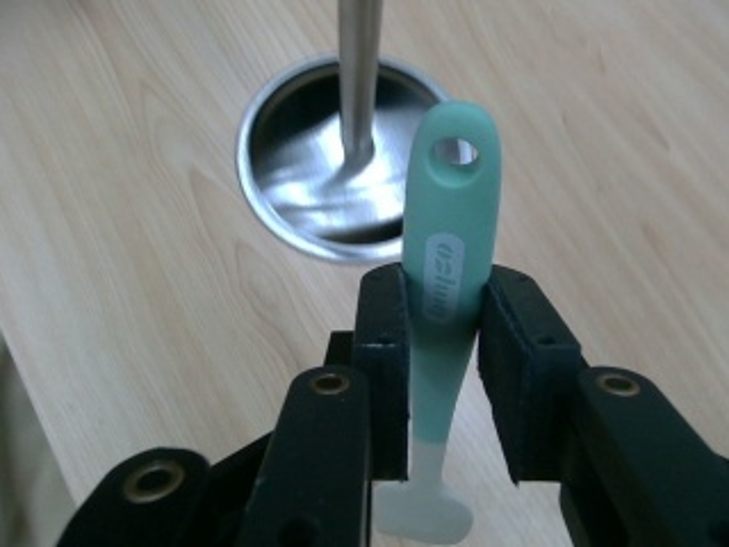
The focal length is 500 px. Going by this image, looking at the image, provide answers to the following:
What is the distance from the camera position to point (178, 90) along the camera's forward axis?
1.070ft

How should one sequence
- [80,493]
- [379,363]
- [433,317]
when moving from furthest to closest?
[80,493]
[433,317]
[379,363]

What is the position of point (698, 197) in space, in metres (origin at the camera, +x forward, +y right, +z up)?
(0.312, 0.222, 0.051)

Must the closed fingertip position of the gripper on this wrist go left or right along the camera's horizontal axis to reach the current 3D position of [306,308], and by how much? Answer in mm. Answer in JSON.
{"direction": "left", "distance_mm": 49}

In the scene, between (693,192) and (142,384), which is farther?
(693,192)

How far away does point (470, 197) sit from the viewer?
8.6 centimetres

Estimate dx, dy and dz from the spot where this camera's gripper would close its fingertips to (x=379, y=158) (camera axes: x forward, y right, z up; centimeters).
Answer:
(19.6, -0.7, 7.8)

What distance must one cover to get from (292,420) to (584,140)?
0.32 meters

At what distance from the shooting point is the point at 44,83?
0.32m

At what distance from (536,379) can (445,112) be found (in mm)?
45

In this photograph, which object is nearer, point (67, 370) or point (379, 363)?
point (379, 363)

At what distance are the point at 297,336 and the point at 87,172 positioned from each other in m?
0.16

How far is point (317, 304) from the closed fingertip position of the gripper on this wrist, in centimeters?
18.1

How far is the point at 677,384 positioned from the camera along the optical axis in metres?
0.28

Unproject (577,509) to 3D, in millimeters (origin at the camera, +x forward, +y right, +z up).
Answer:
(68, 30, -34)

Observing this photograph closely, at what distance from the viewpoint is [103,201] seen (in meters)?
0.30

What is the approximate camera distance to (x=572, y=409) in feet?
0.23

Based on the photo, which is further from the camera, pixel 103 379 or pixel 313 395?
pixel 103 379

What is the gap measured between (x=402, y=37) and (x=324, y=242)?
0.16 metres

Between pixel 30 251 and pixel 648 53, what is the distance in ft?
1.39

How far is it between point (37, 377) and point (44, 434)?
0.103ft

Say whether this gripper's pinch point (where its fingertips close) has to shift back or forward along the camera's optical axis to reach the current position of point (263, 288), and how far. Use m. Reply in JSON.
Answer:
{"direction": "forward", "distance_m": 0.178}

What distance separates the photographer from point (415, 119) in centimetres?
31.6

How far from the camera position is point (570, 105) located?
1.083ft

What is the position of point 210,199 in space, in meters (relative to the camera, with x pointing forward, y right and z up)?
(0.304, -0.091, 0.044)

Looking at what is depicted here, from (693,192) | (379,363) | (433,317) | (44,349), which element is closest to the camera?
(379,363)

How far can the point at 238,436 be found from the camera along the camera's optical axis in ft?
0.87
